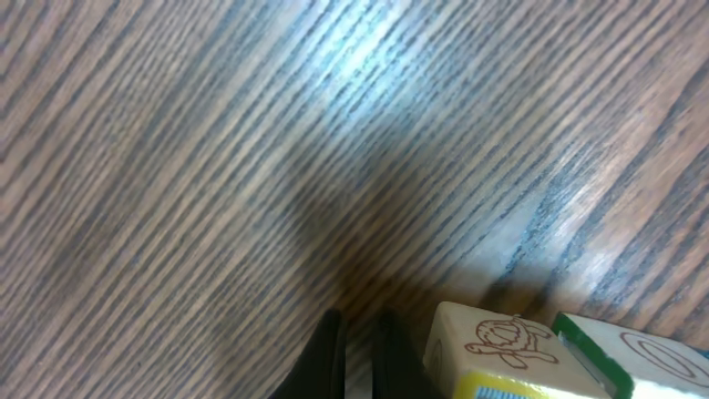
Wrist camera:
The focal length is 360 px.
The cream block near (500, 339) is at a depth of 79 millimeters.
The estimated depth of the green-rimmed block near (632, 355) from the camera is 74 millimeters.
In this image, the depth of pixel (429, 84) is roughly 89 millimeters.
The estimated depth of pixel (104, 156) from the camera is 100 millimeters.
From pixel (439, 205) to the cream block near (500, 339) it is 34 millimeters.
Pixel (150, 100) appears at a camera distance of 96 millimeters.
